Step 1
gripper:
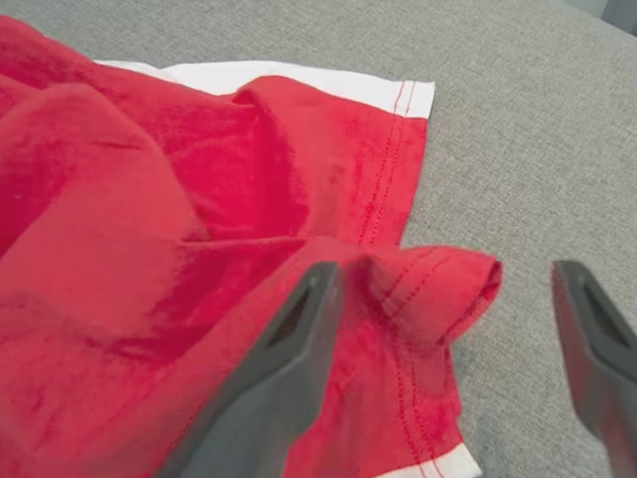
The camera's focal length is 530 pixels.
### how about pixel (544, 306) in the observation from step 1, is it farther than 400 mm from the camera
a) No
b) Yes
a) No

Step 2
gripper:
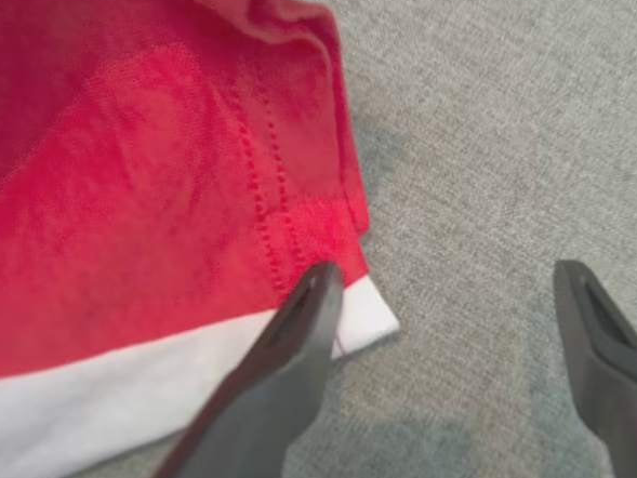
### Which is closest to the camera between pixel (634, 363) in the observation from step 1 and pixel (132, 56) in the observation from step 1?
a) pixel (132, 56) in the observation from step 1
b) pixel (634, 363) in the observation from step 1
b) pixel (634, 363) in the observation from step 1

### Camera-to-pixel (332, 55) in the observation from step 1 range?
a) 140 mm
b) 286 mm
b) 286 mm

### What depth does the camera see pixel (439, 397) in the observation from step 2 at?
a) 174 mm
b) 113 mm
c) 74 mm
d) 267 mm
b) 113 mm

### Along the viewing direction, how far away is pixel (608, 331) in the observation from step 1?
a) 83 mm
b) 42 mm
a) 83 mm

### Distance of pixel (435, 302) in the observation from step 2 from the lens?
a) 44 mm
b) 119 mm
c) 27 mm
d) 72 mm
b) 119 mm

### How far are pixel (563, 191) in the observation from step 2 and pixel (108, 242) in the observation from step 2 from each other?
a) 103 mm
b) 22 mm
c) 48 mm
a) 103 mm

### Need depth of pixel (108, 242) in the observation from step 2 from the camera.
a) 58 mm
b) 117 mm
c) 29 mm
b) 117 mm

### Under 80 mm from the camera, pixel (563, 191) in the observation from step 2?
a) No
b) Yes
a) No

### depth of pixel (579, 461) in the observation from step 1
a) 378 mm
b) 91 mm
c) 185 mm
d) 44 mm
c) 185 mm

